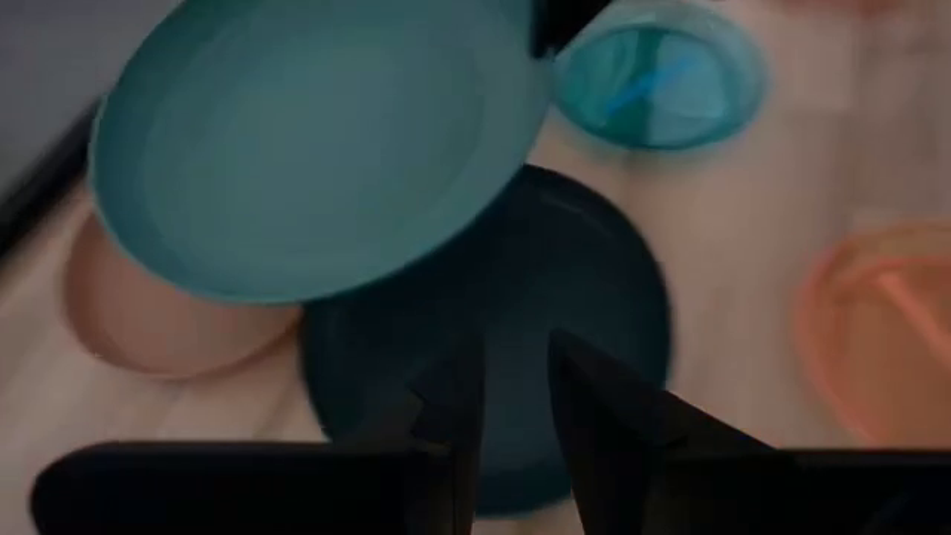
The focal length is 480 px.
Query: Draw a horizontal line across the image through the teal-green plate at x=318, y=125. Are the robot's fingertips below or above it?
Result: Below.
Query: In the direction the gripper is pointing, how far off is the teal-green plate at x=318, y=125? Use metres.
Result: 0.157 metres.
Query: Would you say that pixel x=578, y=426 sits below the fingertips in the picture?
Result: Yes.
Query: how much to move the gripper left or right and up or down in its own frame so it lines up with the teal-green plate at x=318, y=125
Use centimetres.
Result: 9.2 centimetres left; 4.2 centimetres up.
